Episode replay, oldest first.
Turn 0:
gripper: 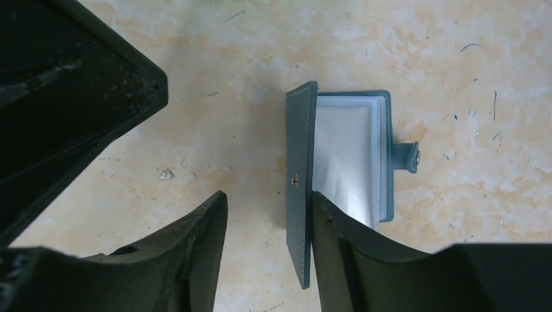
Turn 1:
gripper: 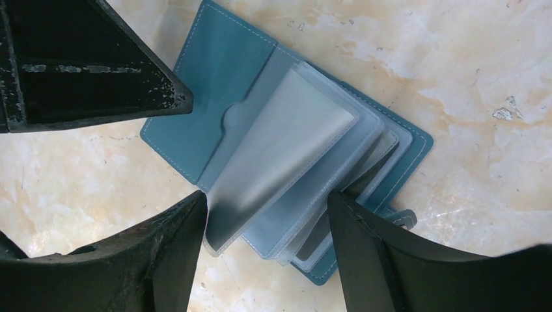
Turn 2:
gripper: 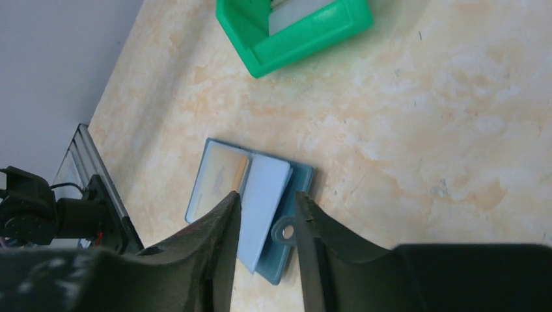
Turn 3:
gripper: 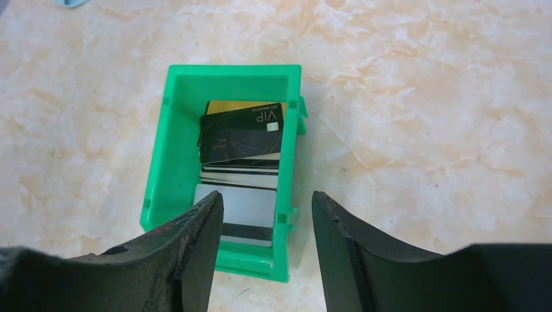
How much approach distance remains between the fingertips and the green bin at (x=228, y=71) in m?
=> 0.13 metres
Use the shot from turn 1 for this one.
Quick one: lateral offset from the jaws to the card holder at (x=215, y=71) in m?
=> Left by 0.03 metres
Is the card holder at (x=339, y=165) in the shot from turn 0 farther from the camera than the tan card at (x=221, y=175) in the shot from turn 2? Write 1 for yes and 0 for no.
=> 0
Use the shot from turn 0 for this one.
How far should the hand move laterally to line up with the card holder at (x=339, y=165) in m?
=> Right by 0.05 metres
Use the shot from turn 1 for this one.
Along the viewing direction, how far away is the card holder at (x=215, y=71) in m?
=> 0.18 metres
